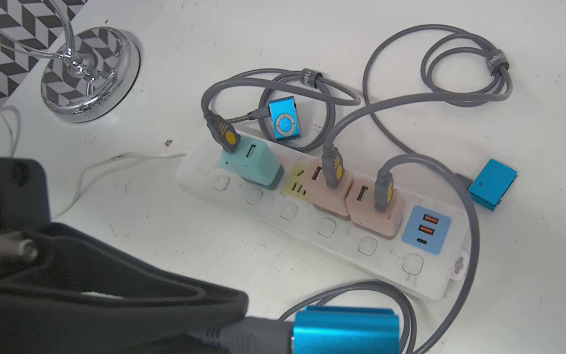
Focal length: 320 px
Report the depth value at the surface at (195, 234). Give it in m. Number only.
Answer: 0.363
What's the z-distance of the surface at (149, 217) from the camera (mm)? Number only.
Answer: 394
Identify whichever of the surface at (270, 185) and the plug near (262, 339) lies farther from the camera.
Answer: surface at (270, 185)
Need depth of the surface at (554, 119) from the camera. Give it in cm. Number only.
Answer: 30.2
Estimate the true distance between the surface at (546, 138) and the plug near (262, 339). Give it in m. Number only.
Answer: 0.350
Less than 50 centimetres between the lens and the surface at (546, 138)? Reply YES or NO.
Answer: YES
